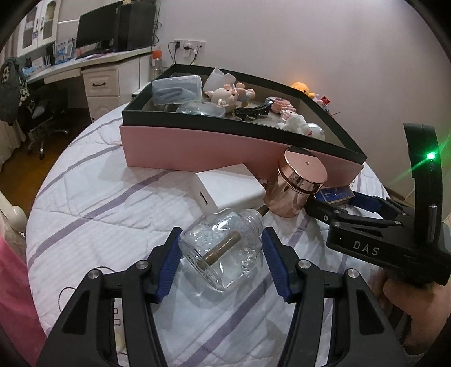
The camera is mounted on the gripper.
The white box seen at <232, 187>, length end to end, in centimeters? roughly 5.6 cm
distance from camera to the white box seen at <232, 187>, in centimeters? roughly 13.7 cm
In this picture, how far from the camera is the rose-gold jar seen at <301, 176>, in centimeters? roughly 12.2 cm
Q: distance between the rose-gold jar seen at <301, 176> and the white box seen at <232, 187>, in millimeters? roughly 55 mm
